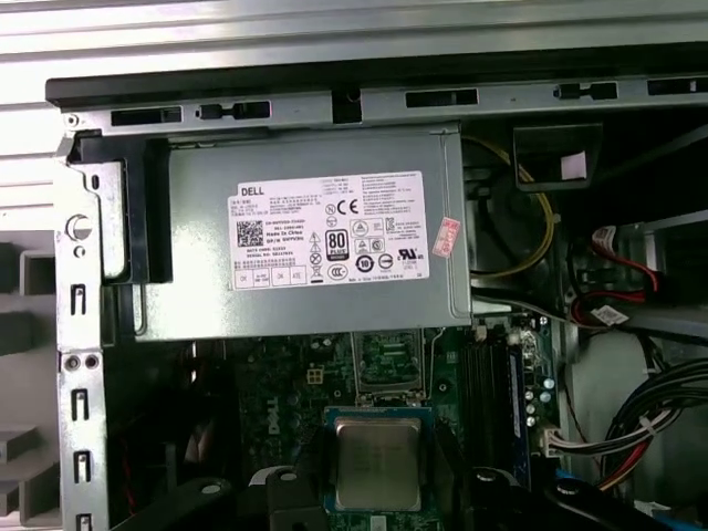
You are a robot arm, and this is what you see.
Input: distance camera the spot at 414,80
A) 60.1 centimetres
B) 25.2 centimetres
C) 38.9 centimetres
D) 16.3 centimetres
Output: D) 16.3 centimetres
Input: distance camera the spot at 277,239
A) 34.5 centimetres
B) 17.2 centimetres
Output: B) 17.2 centimetres
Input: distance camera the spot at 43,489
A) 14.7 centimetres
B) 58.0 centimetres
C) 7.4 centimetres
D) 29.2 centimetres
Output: D) 29.2 centimetres
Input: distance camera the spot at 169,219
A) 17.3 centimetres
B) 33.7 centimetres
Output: A) 17.3 centimetres
